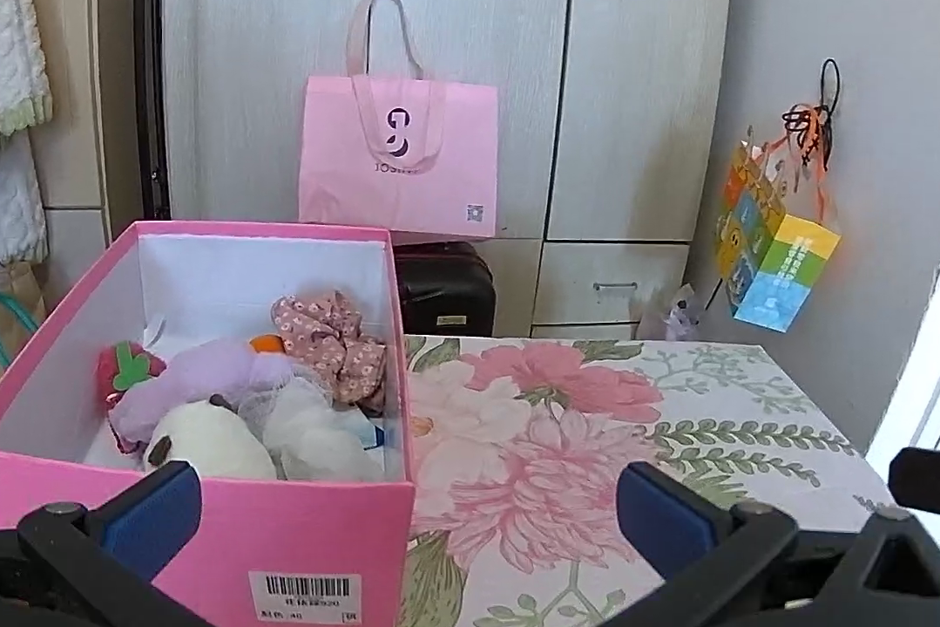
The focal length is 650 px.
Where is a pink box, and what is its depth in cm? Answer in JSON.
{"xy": [218, 279], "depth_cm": 50.1}
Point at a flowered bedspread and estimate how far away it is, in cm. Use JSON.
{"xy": [527, 432], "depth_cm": 45.8}
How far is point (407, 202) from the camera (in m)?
1.010
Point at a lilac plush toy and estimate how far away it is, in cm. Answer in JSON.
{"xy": [227, 365], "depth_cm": 38.6}
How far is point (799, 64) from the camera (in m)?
0.900
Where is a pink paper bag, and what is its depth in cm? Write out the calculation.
Pixel: (396, 153)
Edge pixels: (304, 112), (497, 116)
Apparent size = √((497 - 304)² + (116 - 112)²) = 193 px
Physical size ≈ 30.9 cm
Distance from the camera = focal length · physical size / apparent size = 650 · 30.9 / 193 = 104.1 cm
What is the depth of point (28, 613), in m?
0.060
